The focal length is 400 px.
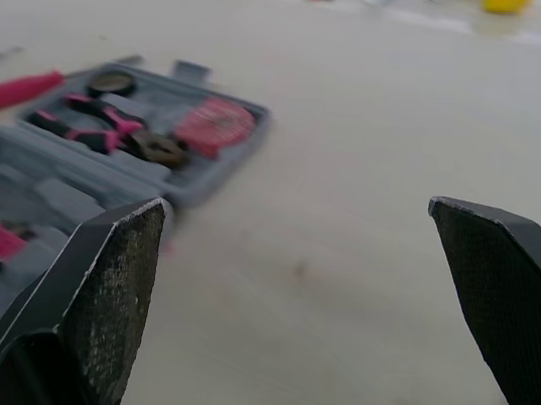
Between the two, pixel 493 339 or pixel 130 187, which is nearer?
pixel 493 339

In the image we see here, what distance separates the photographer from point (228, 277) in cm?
23.9

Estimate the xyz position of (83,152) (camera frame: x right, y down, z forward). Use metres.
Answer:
(-0.139, -0.037, 0.287)

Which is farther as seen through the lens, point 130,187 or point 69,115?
point 69,115

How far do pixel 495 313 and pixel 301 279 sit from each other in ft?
0.536

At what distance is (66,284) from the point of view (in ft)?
0.200

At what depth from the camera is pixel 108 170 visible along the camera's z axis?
272 mm

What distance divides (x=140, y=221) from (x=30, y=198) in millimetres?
234

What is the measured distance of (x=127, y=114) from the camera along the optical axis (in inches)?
12.76

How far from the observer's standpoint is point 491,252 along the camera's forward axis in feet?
0.255

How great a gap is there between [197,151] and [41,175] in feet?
0.378

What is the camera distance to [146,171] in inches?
10.99

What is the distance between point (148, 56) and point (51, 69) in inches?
4.19

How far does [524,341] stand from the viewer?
69 millimetres

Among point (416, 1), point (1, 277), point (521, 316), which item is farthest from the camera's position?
point (416, 1)

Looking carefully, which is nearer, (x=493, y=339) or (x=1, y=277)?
(x=493, y=339)

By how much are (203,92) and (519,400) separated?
31.7 cm

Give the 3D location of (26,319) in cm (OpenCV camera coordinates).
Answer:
(-3.6, 1.7, 5.7)

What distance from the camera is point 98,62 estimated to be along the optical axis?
0.430 metres

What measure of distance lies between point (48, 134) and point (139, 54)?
0.183m

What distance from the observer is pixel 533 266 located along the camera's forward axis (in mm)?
66

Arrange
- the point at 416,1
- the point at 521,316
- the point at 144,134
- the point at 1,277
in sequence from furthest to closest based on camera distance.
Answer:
the point at 416,1 → the point at 144,134 → the point at 1,277 → the point at 521,316

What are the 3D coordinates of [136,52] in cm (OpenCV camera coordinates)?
(-15.6, -17.4, 44.6)
